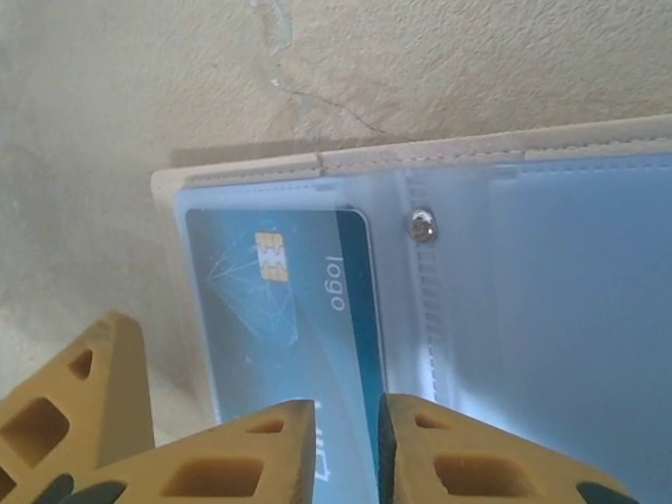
(1) If you stretched a string from the point at <575, 328> straight to the open holder near <598, 144>, how long would it be in cm? Number only.
Solution: 3.0
(2) Which of these is closer to the viewer: the point at <227, 121> or the open holder near <598, 144>?
Solution: open holder near <598, 144>
(3) Find the distance between the point at <81, 260> and the camera. Answer in cm. Number only.
Solution: 20.4
(4) Distance of the point at <349, 479> from the lens in cm? Number only.
Solution: 12.5
(5) If you measured from the camera, would the point at <190, 433> or the point at <239, 345> be closer?
Solution: point at <239, 345>
(6) What's the z-distance of the point at <575, 328> from the camera in cm? Number only.
Solution: 8.7
